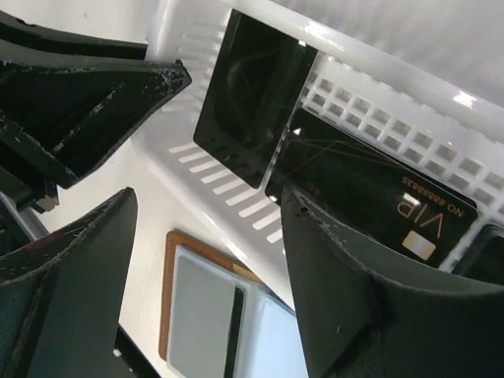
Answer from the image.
the on-screen vertical direction for getting the black card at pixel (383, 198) to the white slotted plastic basket at pixel (465, 141) is up
Compared with the jaws, the black card is further to the right in the image.
The horizontal direction the black card must move in the image to reach the white slotted plastic basket at pixel (465, 141) is right.
